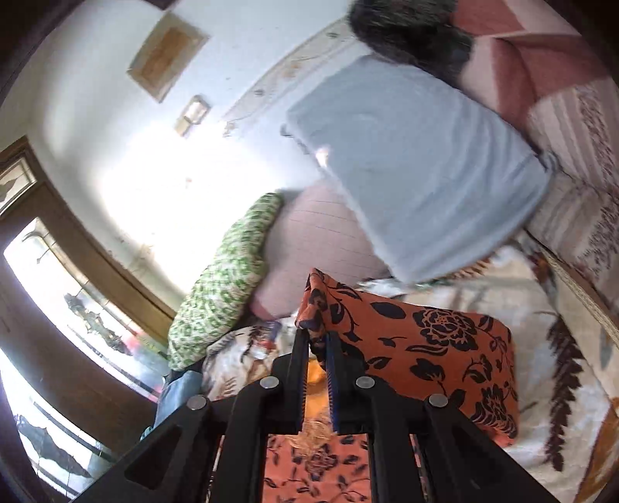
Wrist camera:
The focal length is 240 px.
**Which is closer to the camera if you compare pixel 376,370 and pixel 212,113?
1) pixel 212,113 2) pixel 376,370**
2)

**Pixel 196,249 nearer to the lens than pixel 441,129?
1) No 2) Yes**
1)

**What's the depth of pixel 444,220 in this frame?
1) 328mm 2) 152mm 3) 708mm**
1)

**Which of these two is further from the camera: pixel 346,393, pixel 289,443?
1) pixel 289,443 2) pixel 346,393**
1)

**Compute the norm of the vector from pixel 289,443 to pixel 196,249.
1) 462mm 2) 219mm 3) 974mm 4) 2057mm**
3)

